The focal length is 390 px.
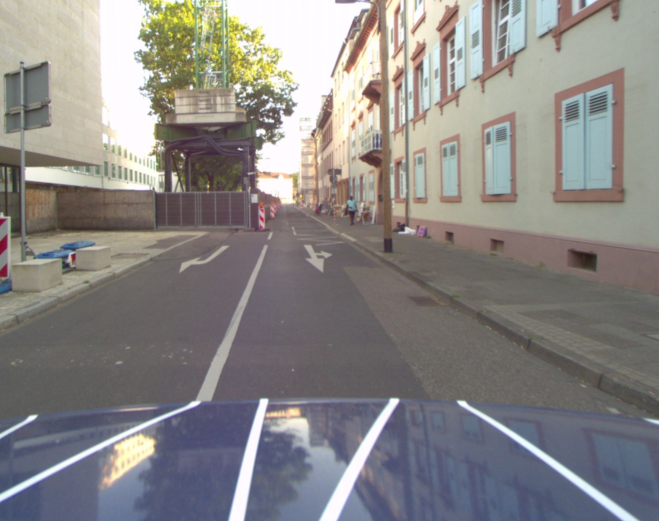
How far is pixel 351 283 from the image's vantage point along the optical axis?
814 cm

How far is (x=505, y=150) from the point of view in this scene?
925cm

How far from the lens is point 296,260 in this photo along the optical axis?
35.7 feet

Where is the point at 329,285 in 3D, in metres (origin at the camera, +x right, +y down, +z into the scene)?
(-0.08, 0.46, 7.87)

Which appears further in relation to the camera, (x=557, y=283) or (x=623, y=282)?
(x=557, y=283)

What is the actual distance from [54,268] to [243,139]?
18.5m

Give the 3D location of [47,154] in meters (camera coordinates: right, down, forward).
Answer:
(-9.15, -3.35, 10.83)

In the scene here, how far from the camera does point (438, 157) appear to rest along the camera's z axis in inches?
513

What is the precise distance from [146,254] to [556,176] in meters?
10.4

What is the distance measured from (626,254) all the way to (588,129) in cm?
209

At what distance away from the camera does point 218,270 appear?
912 cm

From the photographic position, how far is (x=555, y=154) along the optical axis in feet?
25.5

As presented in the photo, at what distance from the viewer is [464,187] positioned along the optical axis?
11.5m

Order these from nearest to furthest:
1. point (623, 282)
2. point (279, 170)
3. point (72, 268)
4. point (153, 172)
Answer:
point (623, 282) < point (72, 268) < point (279, 170) < point (153, 172)

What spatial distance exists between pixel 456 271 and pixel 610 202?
9.76 feet

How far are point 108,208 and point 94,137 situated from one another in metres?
4.94

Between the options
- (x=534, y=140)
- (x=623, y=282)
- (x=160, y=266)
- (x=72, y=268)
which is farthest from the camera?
(x=160, y=266)

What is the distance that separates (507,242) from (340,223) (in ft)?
49.2

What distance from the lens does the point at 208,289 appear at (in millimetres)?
7195

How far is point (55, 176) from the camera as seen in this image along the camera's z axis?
29.1 metres

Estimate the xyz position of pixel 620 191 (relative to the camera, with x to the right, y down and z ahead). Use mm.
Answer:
(4271, -1089, 6549)

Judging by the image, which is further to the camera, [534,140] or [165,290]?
[534,140]
